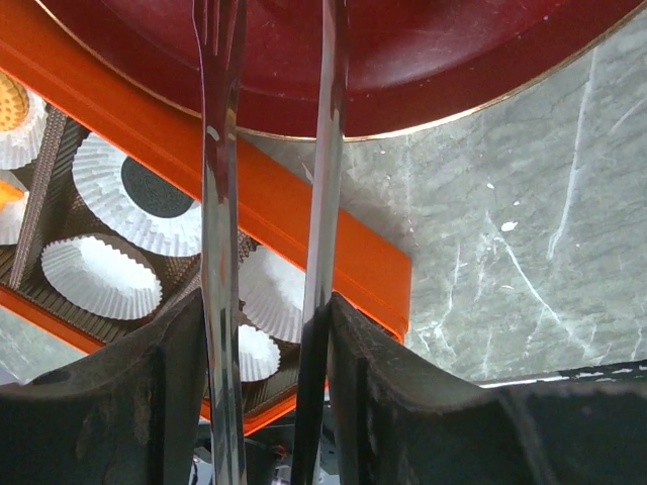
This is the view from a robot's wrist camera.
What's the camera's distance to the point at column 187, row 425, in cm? Looks like 11.2 cm.
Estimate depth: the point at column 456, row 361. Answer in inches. 13.0 in.
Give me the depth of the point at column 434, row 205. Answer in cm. The camera is 24.8 cm from the point at column 434, row 205.
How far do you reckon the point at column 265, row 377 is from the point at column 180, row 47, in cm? Somewhere around 25.0 cm.
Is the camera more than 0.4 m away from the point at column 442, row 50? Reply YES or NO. NO
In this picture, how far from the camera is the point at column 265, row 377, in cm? 35.1 cm, roughly.
